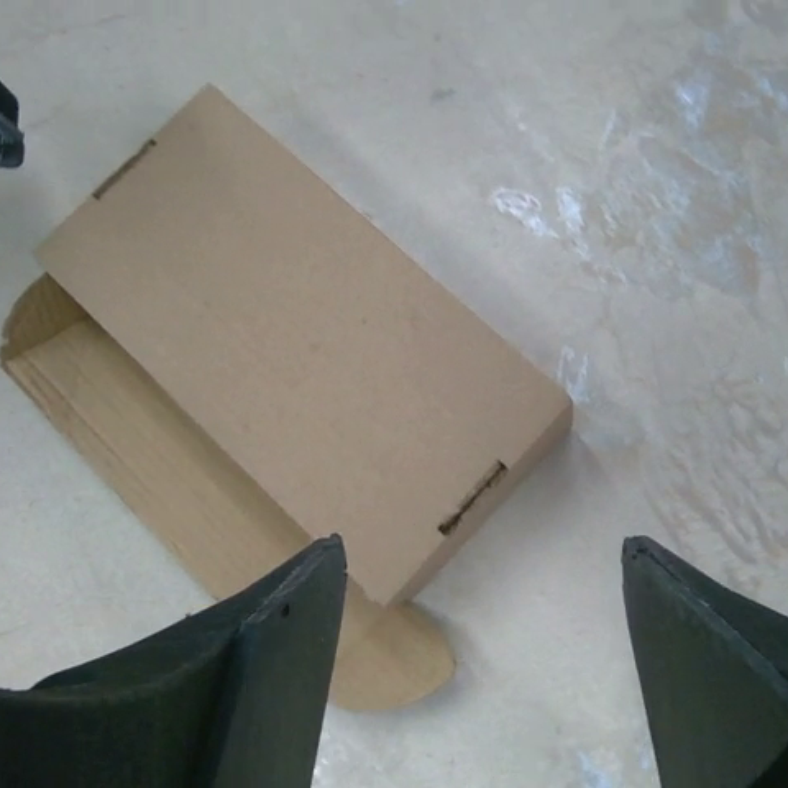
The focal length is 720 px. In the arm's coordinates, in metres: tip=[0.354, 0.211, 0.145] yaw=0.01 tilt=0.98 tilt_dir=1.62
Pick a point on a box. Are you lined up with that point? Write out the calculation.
Box: pixel (289, 398)
Spot straight below the gripper: (506, 578)
Offset right in the picture ≈ -0.070 m
Offset up in the picture ≈ 0.060 m
Picture right, in the arm's axes = (cos(yaw), sin(yaw)) = (cos(0.01), sin(0.01)) = (1.000, 0.010)
Picture up, in the arm's axes = (-sin(yaw), cos(yaw)) = (-0.010, 1.000)
Move = offset right · picture right + offset up · picture up = -0.070 · (1.000, 0.010) + 0.060 · (-0.010, 1.000) = (-0.071, 0.059) m
Target = tip + move = (0.354, 0.211) + (-0.071, 0.059) = (0.283, 0.270) m
Distance to move = √((-0.071)² + 0.059²) = 0.092 m
Lined up (within 0.02 m)? 0.092 ≥ 0.02, so no
